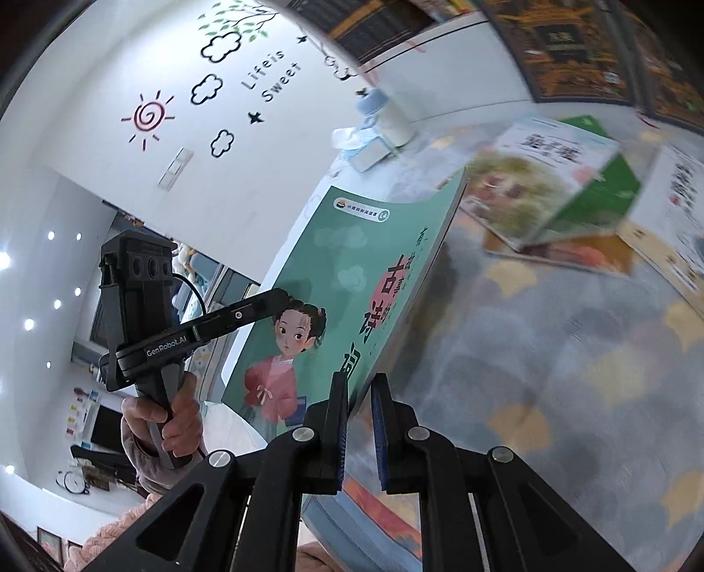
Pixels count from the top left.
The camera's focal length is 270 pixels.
measured depth of the rug seen at (572, 361) (millimetres)	169
the surface at (295, 176) depth (from camera) (millimetres)	1525
the surface at (432, 464) depth (from camera) (millimetres)	63
the rug seen at (572, 361) to the surface at (463, 119) straight line (millimetres)	483
lens-to-surface at (395, 537) distance (millimetres)	201
the surface at (385, 127) depth from viewpoint (millimetres)	469
nearest pick (the surface at (463, 119), the surface at (126, 284))	surface at (126, 284)
